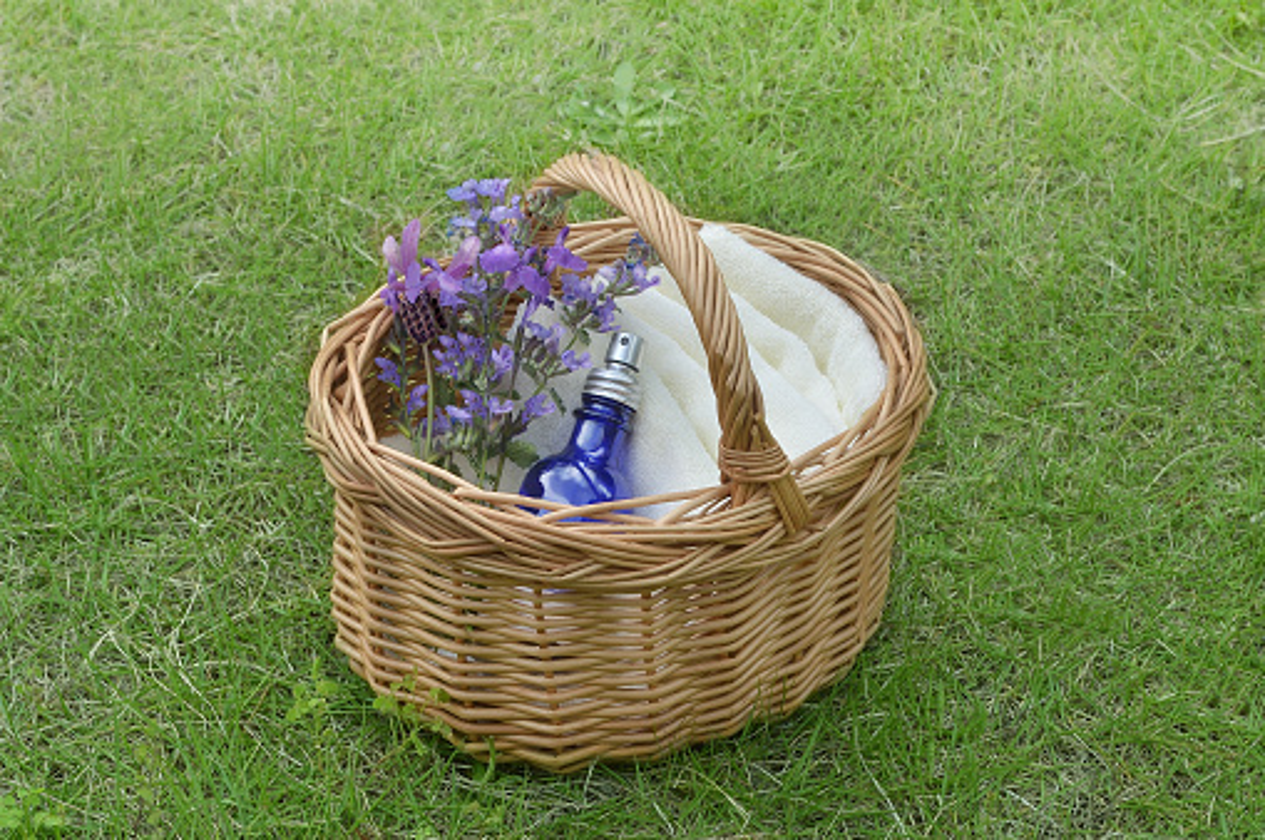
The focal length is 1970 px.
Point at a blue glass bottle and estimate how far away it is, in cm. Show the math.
Location: (595, 436)
Edge pixels: (565, 503), (637, 336)
Span in the image = √((637 - 565)² + (503 - 336)²) = 182 px
True span ≈ 7.1 cm
Depth = focal length × true span / span in the image = 1970 × 7.1 / 182 = 76.9 cm
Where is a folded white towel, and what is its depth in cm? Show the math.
Location: (679, 383)
Edge pixels: (401, 448), (863, 324)
Span in the image = √((863 - 401)² + (448 - 324)²) = 478 px
True span ≈ 20.8 cm
Depth = focal length × true span / span in the image = 1970 × 20.8 / 478 = 85.7 cm
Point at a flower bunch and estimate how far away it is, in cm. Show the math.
Location: (493, 326)
Edge pixels: (428, 461), (552, 197)
Span in the image = √((552 - 428)² + (461 - 197)²) = 292 px
True span ≈ 11.5 cm
Depth = focal length × true span / span in the image = 1970 × 11.5 / 292 = 77.6 cm
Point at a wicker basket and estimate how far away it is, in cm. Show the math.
Location: (620, 580)
Edge pixels: (336, 639), (918, 431)
Span in the image = √((918 - 336)² + (639 - 431)²) = 618 px
True span ≈ 23.0 cm
Depth = focal length × true span / span in the image = 1970 × 23.0 / 618 = 73.3 cm
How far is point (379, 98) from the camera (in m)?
1.13
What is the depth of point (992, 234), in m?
1.06
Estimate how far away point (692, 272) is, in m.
0.70
